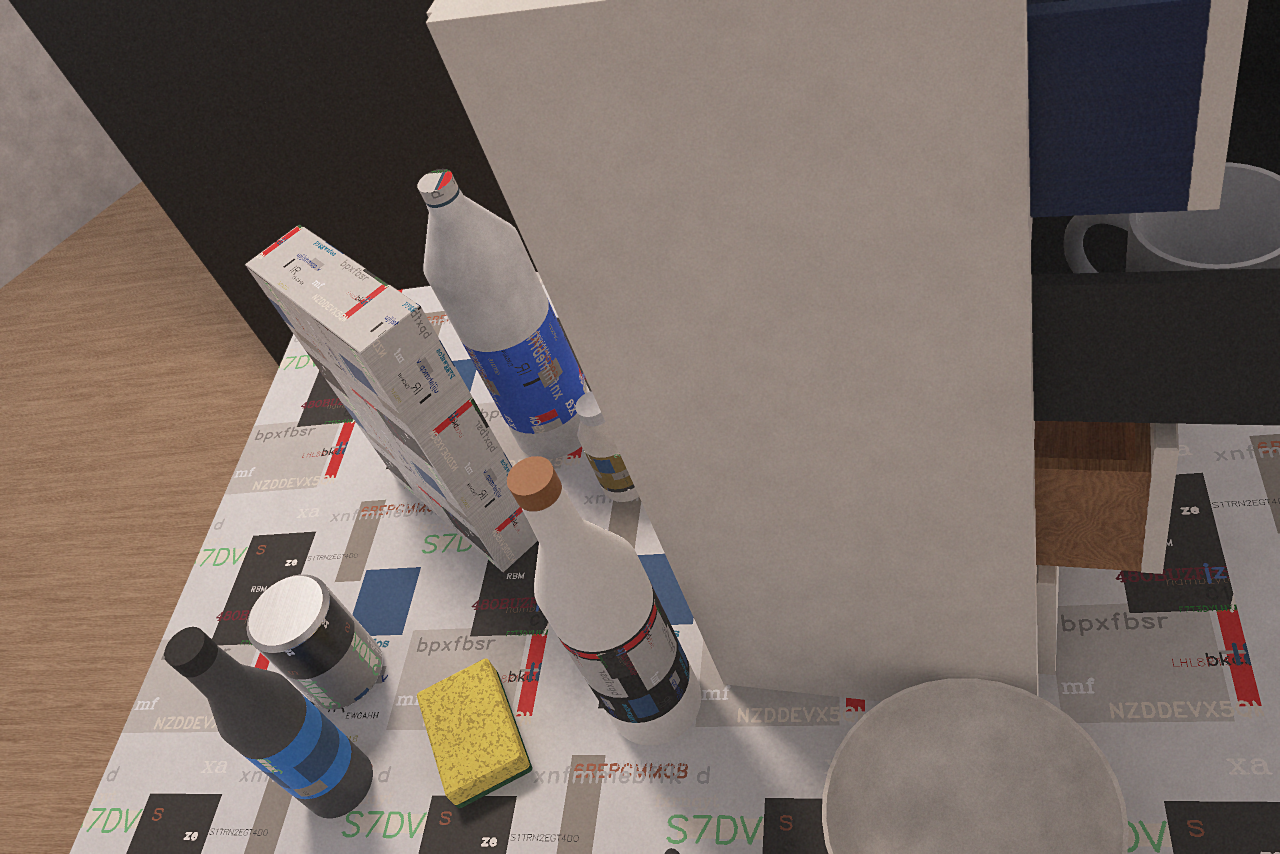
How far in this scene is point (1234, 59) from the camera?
0.424 metres

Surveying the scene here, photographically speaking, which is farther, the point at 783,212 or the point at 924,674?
the point at 924,674

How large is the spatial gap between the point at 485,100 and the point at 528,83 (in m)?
0.024

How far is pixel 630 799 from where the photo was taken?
0.858 m

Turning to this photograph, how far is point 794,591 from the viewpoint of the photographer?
759mm

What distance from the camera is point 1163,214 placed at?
589mm

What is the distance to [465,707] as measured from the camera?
0.920 metres

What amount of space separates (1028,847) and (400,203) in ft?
5.165

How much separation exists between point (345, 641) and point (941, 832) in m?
0.495

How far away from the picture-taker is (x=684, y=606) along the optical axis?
95.7cm

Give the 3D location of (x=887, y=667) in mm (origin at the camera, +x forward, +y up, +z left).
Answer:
(810, -173, -178)

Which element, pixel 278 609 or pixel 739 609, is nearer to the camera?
pixel 739 609

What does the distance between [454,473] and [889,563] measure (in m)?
0.390

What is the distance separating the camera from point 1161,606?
0.843 meters

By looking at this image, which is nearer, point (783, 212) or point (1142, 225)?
point (783, 212)

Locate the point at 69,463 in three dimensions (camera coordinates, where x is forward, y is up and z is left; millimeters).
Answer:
(2515, -82, 1276)

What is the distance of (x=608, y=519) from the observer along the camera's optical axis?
1.040m
